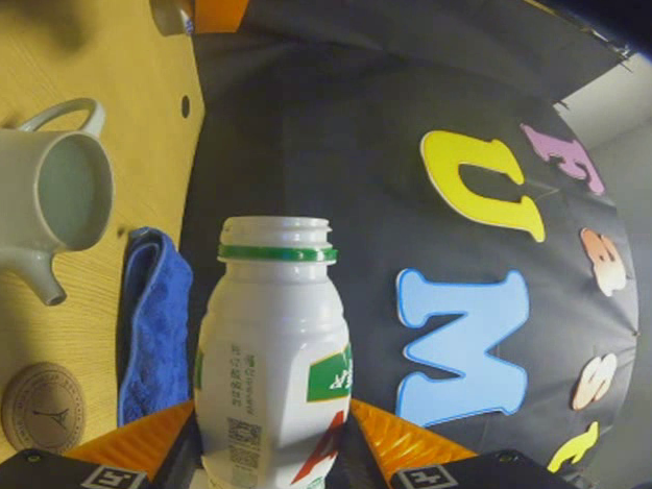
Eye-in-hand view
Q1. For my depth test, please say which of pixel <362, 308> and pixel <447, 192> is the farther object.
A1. pixel <447, 192>

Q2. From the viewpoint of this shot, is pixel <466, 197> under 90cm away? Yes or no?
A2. yes

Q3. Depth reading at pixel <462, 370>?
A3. 49.8cm

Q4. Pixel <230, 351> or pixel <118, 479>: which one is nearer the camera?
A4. pixel <118, 479>

